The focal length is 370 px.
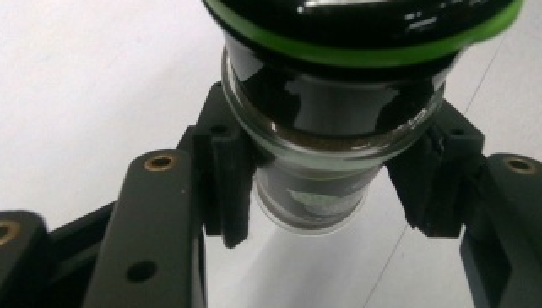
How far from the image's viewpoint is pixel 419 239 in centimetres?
17.4

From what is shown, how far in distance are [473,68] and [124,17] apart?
0.226 meters

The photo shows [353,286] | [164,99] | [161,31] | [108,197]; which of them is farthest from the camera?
[161,31]

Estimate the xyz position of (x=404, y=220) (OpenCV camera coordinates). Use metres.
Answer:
(0.066, 0.033, 0.178)

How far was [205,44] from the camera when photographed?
0.759 feet

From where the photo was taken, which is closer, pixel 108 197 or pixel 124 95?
pixel 108 197

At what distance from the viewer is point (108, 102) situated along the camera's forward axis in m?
0.215

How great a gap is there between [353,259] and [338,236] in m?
0.013

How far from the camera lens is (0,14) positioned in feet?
0.810

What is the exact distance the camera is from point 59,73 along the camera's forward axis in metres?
0.225

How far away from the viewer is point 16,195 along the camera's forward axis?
0.193 meters

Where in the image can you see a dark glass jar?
(335, 119)

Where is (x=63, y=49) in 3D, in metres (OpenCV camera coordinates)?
(-0.128, -0.065, 0.233)

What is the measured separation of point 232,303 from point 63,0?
0.225 meters

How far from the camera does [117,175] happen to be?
19.5 cm

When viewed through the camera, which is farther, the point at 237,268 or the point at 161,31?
the point at 161,31

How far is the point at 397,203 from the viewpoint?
0.595 feet

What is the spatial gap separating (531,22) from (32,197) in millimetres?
318
